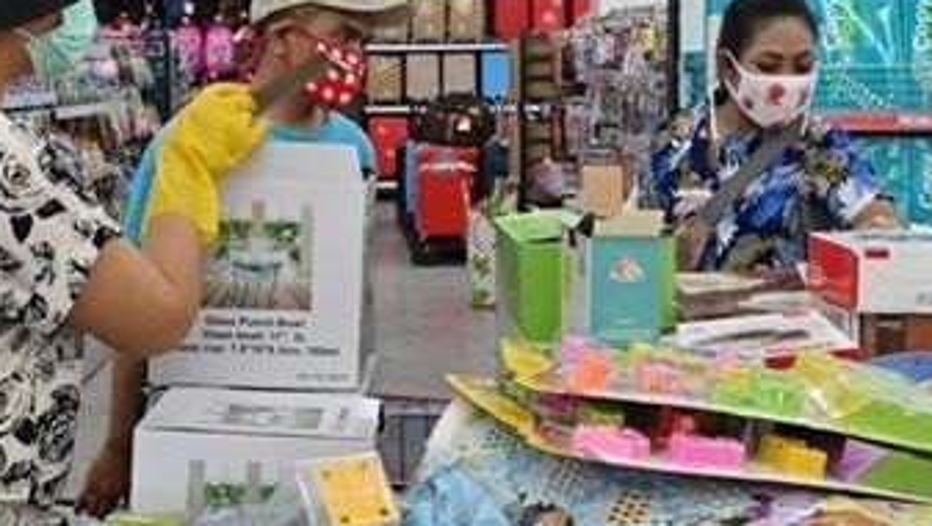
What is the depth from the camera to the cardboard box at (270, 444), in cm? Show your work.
Opposite edges: (132, 447), (376, 447)
Actual size parallel to the image plane ~ 28.1 cm
Apparent size = 376 - 132 = 244 px
Focal length ~ 1690 px
Depth = focal length * actual size / apparent size = 1690 * 28.1 / 244 = 194.6 cm
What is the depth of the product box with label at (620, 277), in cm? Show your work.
Opposite edges: (620, 212), (620, 345)
Actual size parallel to the image plane ~ 16.6 cm
Apparent size = 345 - 212 = 133 px
Depth = focal length * actual size / apparent size = 1690 * 16.6 / 133 = 210.9 cm
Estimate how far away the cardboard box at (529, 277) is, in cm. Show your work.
Opposite edges: (535, 209), (535, 343)
Actual size parallel to the image plane ~ 18.7 cm
Apparent size = 343 - 209 = 134 px
Depth = focal length * actual size / apparent size = 1690 * 18.7 / 134 = 235.8 cm
